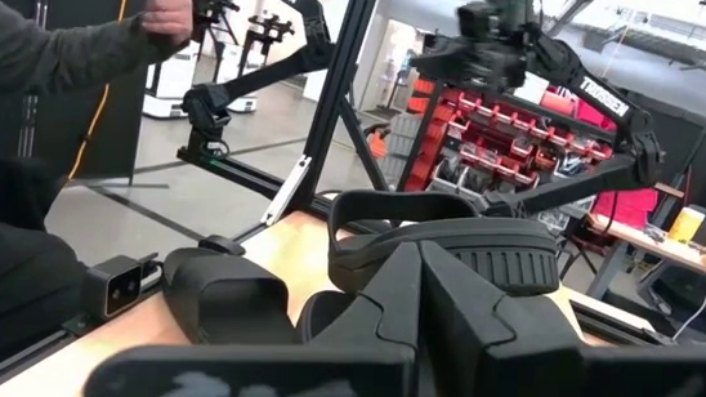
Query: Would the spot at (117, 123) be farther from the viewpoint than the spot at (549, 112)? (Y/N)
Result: Y
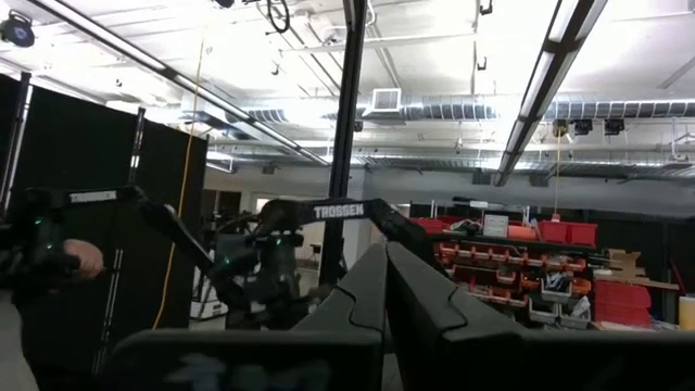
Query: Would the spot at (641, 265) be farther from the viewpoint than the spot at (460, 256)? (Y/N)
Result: Y
